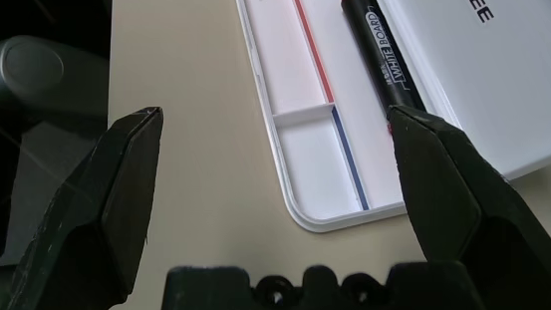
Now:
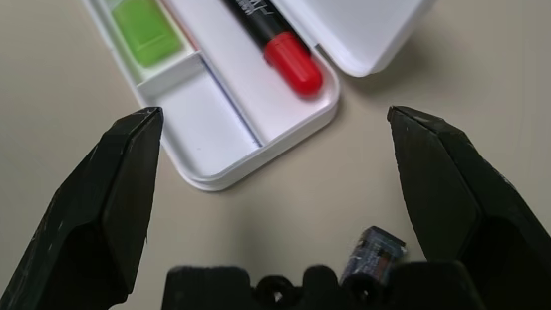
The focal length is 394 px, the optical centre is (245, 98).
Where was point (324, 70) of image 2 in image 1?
hidden
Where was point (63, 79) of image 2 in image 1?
[207, 85]
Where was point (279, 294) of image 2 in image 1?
on the gripper
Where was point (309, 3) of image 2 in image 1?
[450, 94]
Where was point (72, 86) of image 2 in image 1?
[213, 94]
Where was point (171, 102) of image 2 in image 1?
[293, 138]
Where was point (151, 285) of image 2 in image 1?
hidden
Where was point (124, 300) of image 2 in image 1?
on the gripper
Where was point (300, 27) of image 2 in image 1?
[433, 111]
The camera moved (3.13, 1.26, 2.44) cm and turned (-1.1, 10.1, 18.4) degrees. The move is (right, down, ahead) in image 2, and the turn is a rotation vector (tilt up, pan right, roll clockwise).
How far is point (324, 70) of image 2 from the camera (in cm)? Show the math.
Same point in image 1: hidden, so can't triangulate
Depth: about 18.9 cm
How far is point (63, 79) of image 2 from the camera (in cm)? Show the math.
Same point in image 1: (207, 85)
Lens distortion: small
Without the rotation = (207, 85) rotated by (1.1, -10.1, -18.4) degrees = (133, 101)
Disparity in x = 133 - 63 = 70 px
Pixels from centre = 133 - 245 = -112 px
Depth = (focal length * move right - pixels from centre * move ahead) / disparity = (394 * 3.13 - (-112) * 2.44) / 70 = (1233.22 - (-273.28)) / 70 = 1506.5 / 70 = 21.5 cm
